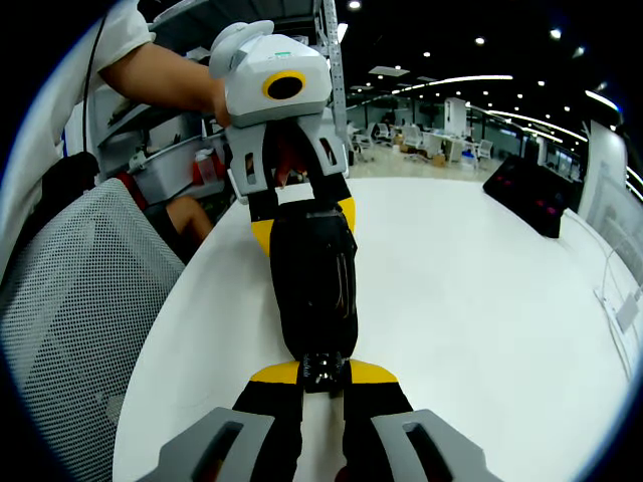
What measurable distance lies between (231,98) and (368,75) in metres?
5.797

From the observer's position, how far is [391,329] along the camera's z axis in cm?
14.3

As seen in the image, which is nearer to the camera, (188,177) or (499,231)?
(499,231)

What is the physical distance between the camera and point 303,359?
0.370 ft

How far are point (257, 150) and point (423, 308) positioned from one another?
7.20 inches

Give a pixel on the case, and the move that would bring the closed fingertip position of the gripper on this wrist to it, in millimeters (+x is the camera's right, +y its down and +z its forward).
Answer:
(312, 286), offset (-10, -46, -18)

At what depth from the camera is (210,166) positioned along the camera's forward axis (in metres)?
0.902

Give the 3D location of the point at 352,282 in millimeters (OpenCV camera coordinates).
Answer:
(14, 14, 107)

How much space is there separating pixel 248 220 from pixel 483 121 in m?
5.964

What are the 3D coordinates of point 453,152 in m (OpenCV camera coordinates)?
(2.464, -1.967, 3.144)

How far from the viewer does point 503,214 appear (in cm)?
29.0

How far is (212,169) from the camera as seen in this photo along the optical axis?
0.916m

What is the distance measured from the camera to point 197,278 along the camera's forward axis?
0.207m

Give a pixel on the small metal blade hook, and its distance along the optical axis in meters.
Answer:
[322, 370], 0.107 meters

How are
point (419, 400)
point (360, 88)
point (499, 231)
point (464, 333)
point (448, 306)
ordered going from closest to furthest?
point (419, 400)
point (464, 333)
point (448, 306)
point (499, 231)
point (360, 88)

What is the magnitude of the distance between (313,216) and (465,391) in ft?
0.478

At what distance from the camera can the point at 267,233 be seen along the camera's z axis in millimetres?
152

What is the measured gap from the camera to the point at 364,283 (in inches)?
7.31
